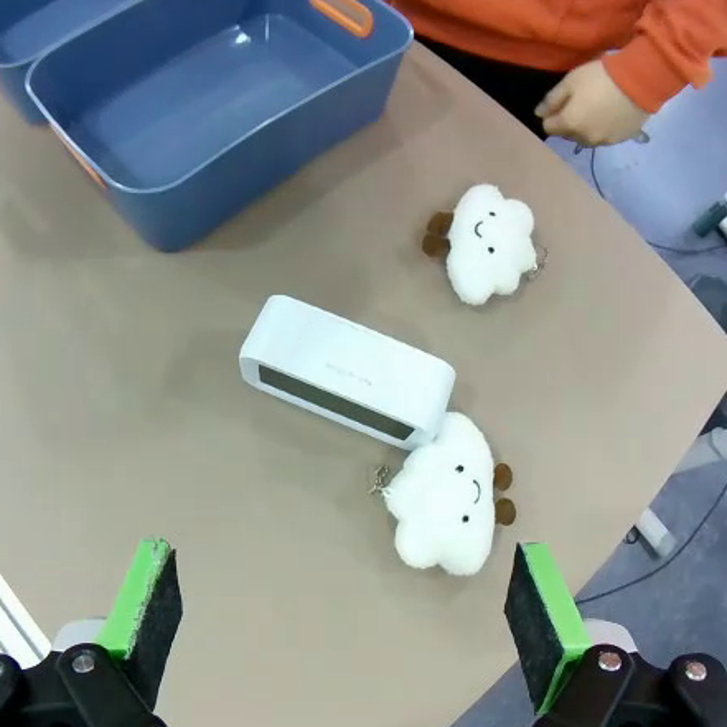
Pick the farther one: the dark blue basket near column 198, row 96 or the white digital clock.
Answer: dark blue basket
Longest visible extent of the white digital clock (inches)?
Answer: 5.2
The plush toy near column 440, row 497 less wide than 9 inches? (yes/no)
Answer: yes
